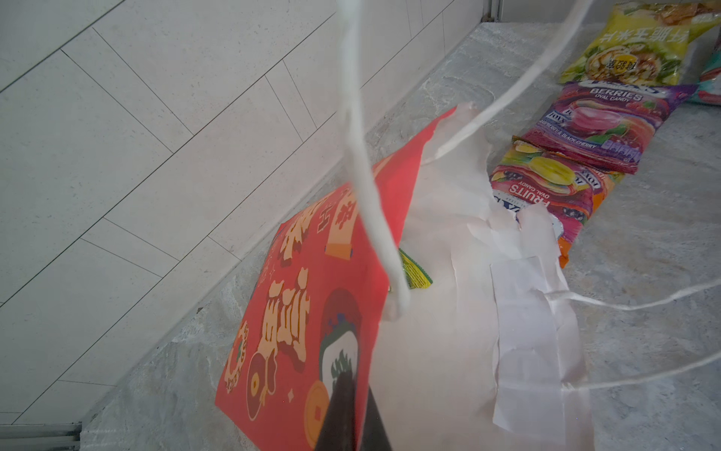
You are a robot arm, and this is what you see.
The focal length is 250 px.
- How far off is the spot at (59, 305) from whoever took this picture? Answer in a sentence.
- It's roughly 356 mm from the lens.
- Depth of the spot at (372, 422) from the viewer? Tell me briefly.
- Around 65 mm.
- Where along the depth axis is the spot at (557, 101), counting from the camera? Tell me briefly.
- About 374 mm from the camera.
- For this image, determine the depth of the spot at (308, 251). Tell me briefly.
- 142 mm from the camera.
